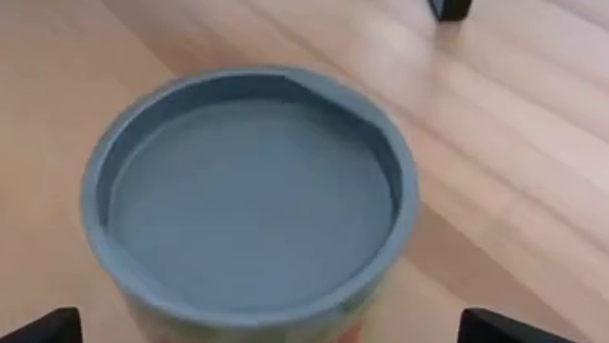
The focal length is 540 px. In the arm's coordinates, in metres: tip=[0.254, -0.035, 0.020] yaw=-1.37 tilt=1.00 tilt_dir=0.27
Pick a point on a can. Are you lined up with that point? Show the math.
Can: pixel (252, 189)
Where the gripper would land, going straight down: (279, 326)
Gap right in the picture ≈ -0.004 m
Gap up in the picture ≈ 0.018 m
Picture right, in the arm's axes = (cos(yaw), sin(yaw)) = (cos(-1.37), sin(-1.37)) = (0.199, -0.980)
Picture up, in the arm's axes = (-sin(yaw), cos(yaw)) = (0.980, 0.199)
Move = gap right × picture right + gap up × picture up = -0.004 × (0.199, -0.980) + 0.018 × (0.980, 0.199) = (0.017, 0.008) m
New position = tip + move = (0.254, -0.035) + (0.017, 0.008) = (0.271, -0.027) m
Length of the move = √(0.017² + 0.008²) = 0.019 m
Lined up (within 0.02 m)? 0.019 < 0.02, so yes
